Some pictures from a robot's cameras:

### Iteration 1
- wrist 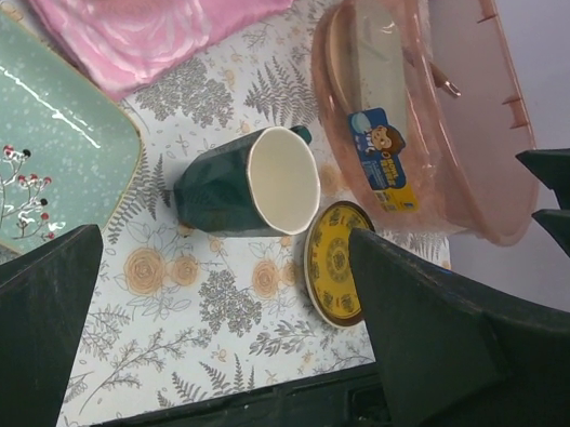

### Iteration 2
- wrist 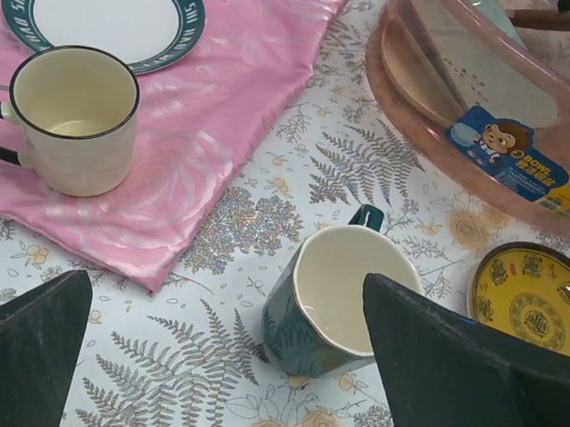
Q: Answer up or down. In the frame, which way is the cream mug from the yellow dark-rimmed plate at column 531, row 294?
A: up
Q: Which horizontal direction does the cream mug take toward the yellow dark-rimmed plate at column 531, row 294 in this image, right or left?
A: right
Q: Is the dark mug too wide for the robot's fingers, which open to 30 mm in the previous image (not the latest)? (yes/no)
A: yes
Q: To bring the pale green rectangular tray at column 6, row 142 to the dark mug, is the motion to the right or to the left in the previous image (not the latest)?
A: right
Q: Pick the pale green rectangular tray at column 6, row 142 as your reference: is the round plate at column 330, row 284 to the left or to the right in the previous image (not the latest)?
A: right
